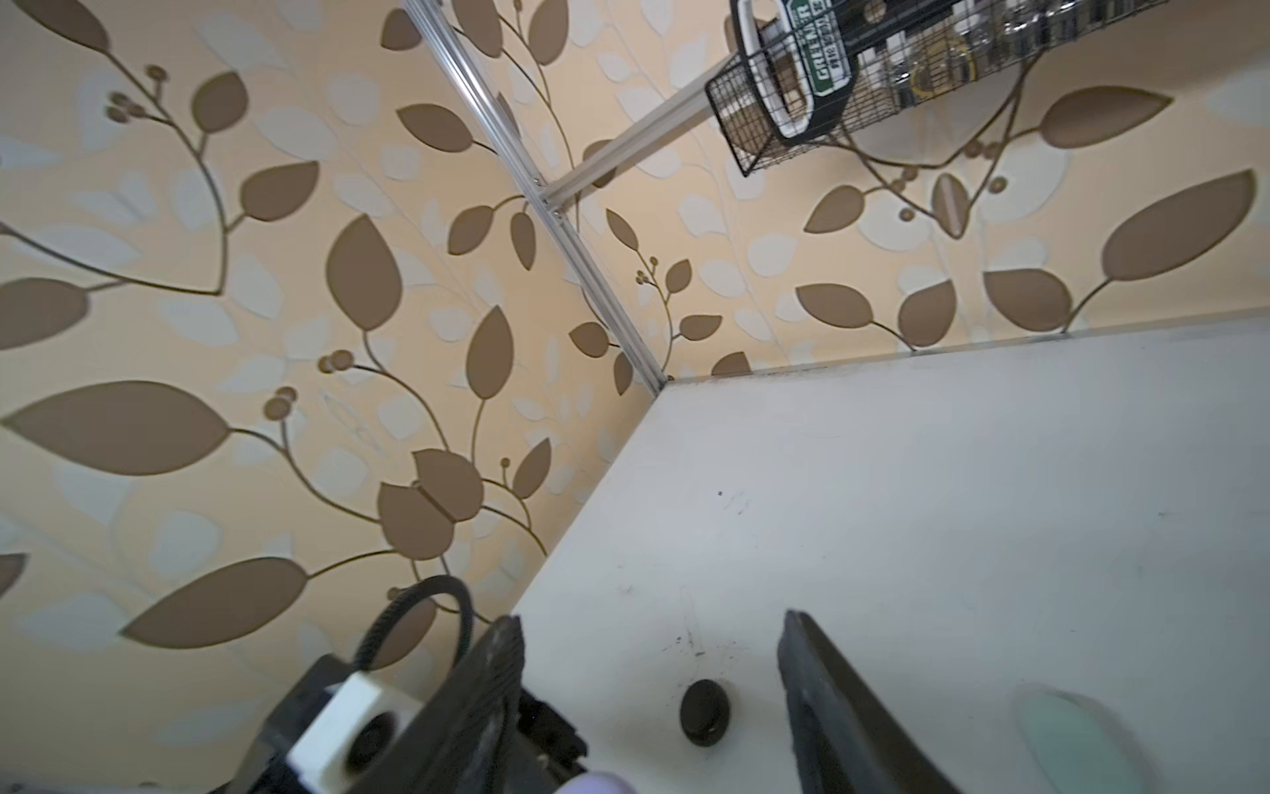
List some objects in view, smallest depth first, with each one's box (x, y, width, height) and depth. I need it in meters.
- pale green object: [1019, 693, 127, 101], 0.270 m
- black wire basket: [706, 0, 461, 175], 0.369 m
- black round object: [680, 680, 50, 67], 0.403 m

